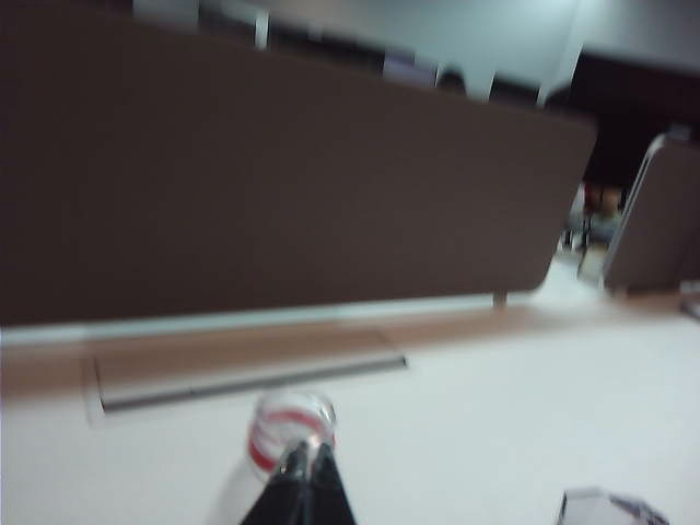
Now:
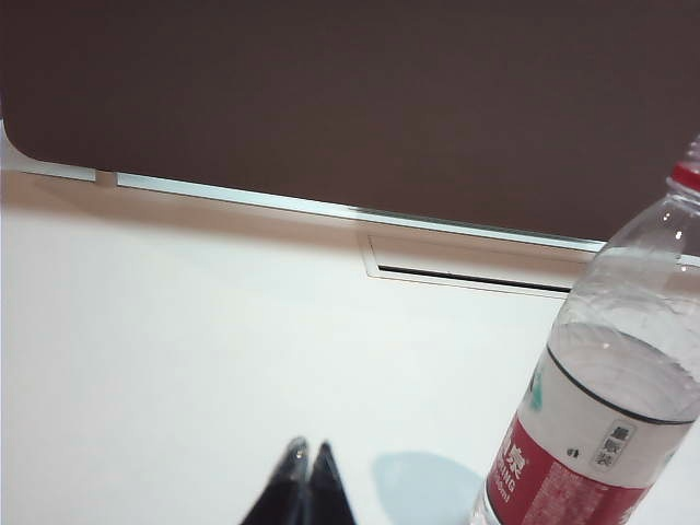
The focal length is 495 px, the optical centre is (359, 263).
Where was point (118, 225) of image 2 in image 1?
out of view
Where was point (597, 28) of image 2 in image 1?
[303, 123]
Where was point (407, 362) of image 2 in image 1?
out of view
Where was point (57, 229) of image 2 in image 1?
out of view
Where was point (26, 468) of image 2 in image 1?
out of view
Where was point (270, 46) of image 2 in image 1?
out of view
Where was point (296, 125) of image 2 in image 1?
out of view
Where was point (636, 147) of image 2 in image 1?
[362, 219]
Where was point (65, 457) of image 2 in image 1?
out of view
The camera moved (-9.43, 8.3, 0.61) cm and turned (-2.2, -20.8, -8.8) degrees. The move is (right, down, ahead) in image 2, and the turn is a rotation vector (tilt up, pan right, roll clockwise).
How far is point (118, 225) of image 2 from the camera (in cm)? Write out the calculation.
Same point in image 1: out of view, so can't triangulate
Depth by eye ≈ 54.4 cm
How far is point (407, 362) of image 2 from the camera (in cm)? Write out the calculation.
Same point in image 1: out of view, so can't triangulate
Depth by eye ≈ 41.7 cm
